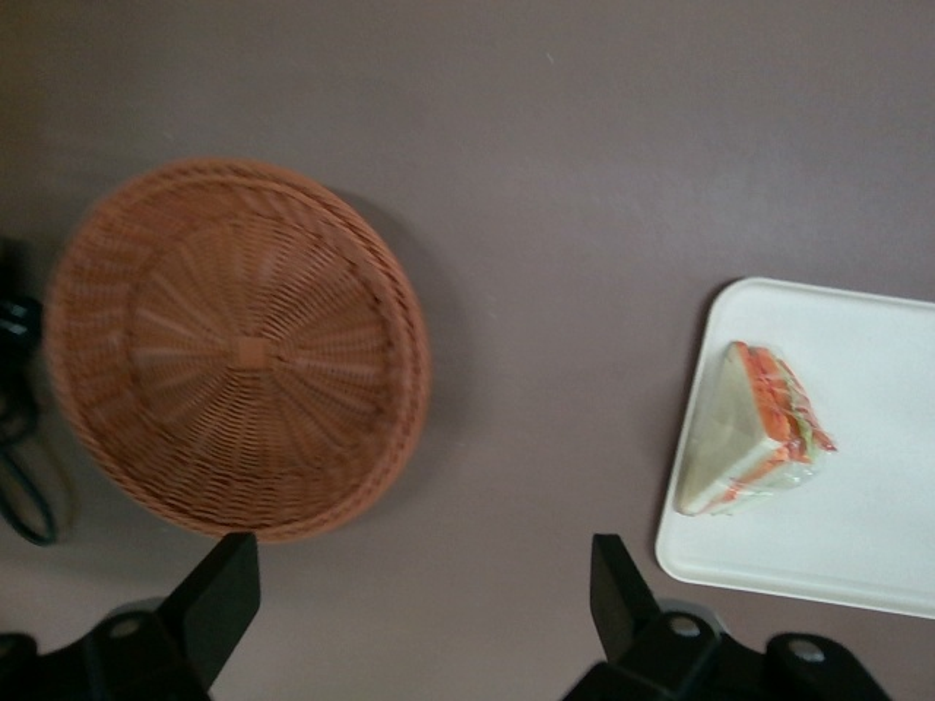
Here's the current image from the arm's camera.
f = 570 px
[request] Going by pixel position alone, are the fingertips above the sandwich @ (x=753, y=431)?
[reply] no
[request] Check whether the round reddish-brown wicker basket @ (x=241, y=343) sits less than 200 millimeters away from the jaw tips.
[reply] no
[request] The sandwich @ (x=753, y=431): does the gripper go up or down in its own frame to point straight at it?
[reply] down
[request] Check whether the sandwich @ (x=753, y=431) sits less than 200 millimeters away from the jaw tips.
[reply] no
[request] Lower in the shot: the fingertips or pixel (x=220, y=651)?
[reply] pixel (x=220, y=651)
